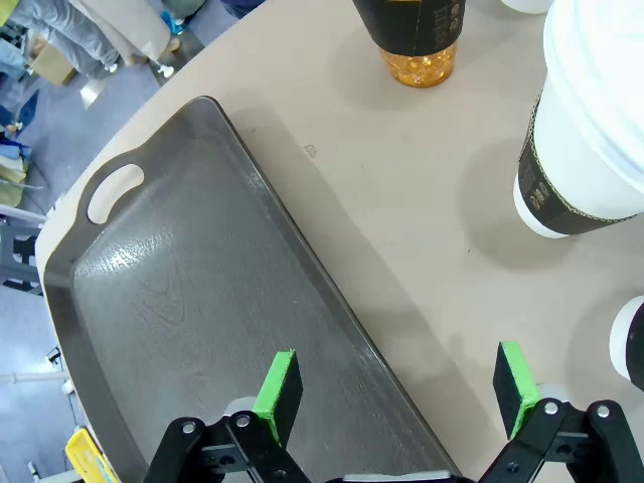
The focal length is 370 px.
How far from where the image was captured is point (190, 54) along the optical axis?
1528 mm

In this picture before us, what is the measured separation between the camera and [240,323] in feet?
0.899

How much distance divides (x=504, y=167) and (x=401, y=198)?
3.08 inches

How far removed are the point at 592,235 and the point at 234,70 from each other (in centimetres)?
33.5

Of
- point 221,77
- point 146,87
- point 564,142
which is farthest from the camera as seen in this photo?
point 146,87

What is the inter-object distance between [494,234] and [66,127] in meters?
2.489

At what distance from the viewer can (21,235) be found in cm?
147.0

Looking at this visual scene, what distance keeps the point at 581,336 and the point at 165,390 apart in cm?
33.5

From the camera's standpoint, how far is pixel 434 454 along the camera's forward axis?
215mm

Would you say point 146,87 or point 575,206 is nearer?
point 575,206

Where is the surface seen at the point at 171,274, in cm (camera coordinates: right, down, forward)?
(-13.1, 2.4, 30.1)

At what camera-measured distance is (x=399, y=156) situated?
0.839ft

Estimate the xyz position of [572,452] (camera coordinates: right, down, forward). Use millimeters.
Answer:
(74, 61, 77)

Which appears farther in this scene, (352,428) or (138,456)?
(138,456)

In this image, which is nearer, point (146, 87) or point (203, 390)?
point (203, 390)

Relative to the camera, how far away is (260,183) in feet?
0.902

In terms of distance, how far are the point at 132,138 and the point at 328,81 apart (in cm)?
22.3

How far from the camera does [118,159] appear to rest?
0.992ft

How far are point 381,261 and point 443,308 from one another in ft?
0.175

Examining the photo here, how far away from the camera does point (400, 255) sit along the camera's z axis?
246mm

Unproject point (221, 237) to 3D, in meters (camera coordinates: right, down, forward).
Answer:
(-0.081, -0.007, 0.290)

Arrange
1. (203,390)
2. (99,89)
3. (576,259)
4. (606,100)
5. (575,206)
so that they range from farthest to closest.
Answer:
(99,89), (203,390), (576,259), (575,206), (606,100)

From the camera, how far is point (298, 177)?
0.913ft
